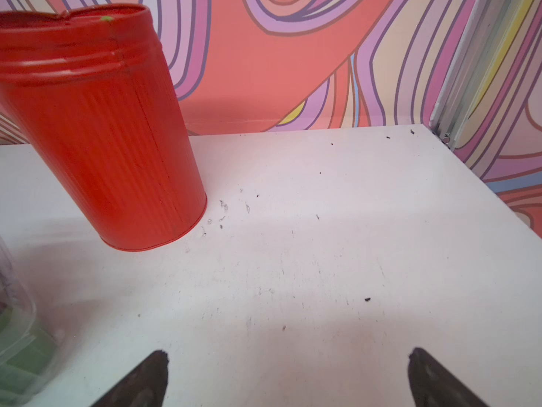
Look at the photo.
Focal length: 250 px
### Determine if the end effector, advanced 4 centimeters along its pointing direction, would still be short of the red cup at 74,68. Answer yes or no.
Yes

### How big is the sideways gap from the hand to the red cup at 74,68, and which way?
Left 0.122 meters

